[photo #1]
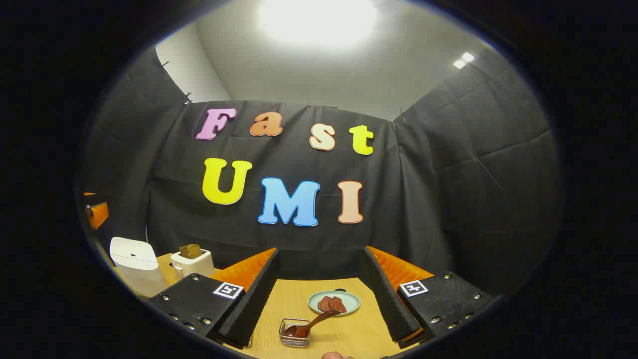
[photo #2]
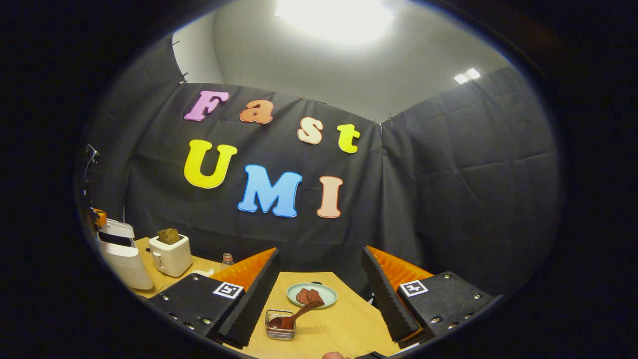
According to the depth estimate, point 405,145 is 1203 mm from the camera.
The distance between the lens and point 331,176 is 1125 mm.
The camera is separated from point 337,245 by 998 mm.
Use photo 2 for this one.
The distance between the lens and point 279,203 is 962 mm.
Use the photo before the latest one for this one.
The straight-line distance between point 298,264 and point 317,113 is 1277 mm.
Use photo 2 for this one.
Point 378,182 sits 1241 mm from the camera.
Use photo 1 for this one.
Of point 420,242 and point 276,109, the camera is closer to point 420,242.
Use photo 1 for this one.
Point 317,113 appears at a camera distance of 1226 mm.
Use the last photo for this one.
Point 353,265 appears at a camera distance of 975 mm.
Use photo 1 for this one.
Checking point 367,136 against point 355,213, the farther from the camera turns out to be point 367,136.
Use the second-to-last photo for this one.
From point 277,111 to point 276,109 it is 32 mm.
